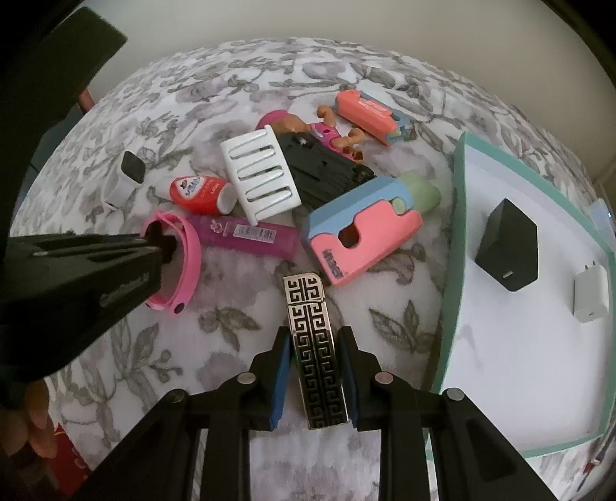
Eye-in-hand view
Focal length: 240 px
the black charger located at 508,247 observed depth (m): 0.106
estimated depth of the orange case located at 366,112 (m): 0.164
closer one (the black-and-silver patterned bar located at 314,347, the black comb located at 323,170): black-and-silver patterned bar
farthest of the doll located at 308,127 and the point at 168,370: doll located at 308,127
